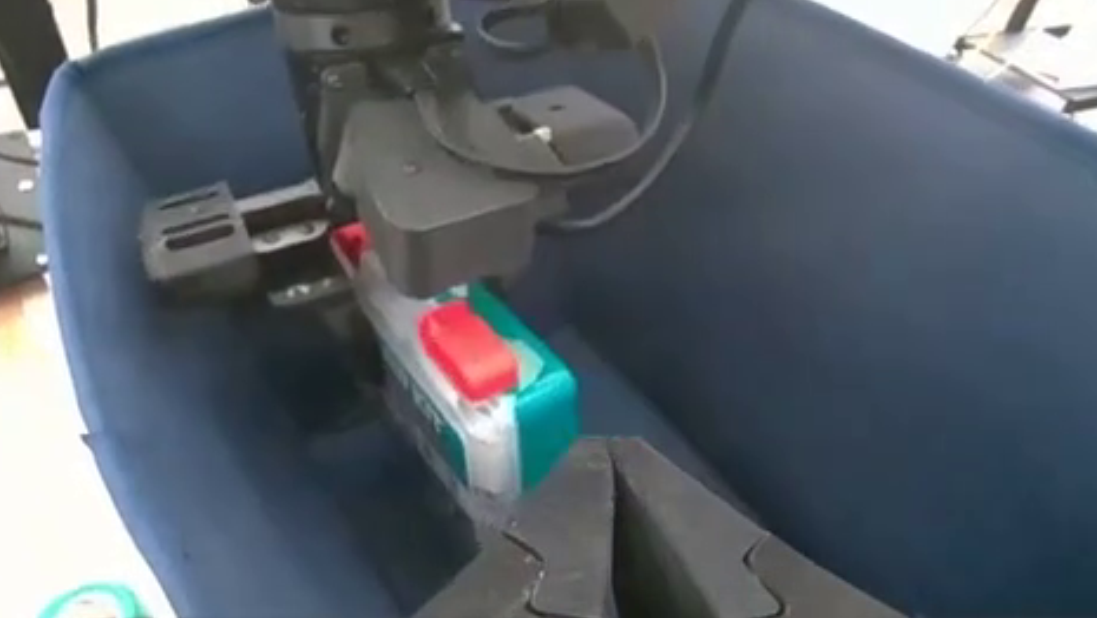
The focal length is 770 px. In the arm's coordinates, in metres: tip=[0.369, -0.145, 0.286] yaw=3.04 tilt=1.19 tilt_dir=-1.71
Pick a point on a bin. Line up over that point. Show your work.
Bin: pixel (909, 281)
Going straight down, the gripper lands: below the image
Offset right in the image ≈ 0.148 m
Offset up in the image ≈ 0.173 m
Image right, in the arm's axes = (cos(yaw), sin(yaw)) = (cos(3.04), sin(3.04)) = (-0.995, 0.101)
Image up, in the arm's axes = (-sin(yaw), cos(yaw)) = (-0.101, -0.995)
Move = offset right × image right + offset up × image up = 0.148 × (-0.995, 0.101) + 0.173 × (-0.101, -0.995) = (-0.165, -0.157) m
New position = tip + move = (0.369, -0.145) + (-0.165, -0.157) = (0.204, -0.302) m
Length of the move = √((-0.165)² + (-0.157)²) = 0.228 m
Already lined up (within 0.02 m)? 0.228 ≥ 0.02, so no
